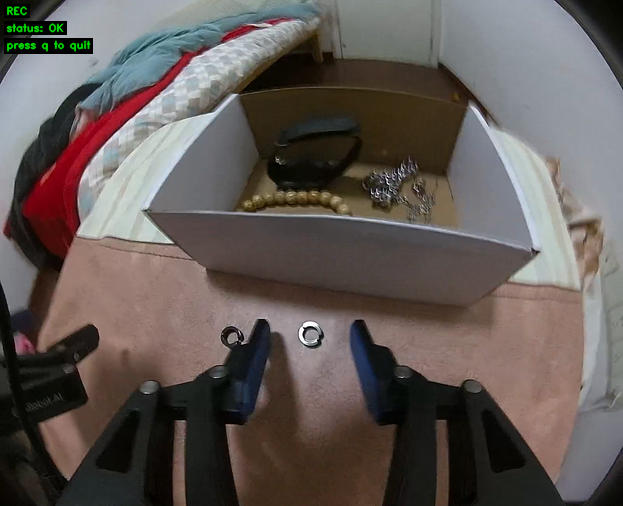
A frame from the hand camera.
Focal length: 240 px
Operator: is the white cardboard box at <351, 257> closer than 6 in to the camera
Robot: yes
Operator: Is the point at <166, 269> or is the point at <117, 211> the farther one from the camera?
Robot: point at <117, 211>
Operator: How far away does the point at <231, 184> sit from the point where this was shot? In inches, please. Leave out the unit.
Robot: 6.3
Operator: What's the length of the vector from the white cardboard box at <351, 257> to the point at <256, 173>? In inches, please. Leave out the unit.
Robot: 5.0
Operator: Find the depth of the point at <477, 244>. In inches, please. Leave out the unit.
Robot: 2.7
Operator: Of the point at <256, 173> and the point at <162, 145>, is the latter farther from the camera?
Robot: yes
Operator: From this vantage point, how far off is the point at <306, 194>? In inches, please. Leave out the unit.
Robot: 6.3
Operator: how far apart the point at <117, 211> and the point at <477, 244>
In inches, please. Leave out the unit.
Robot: 11.7
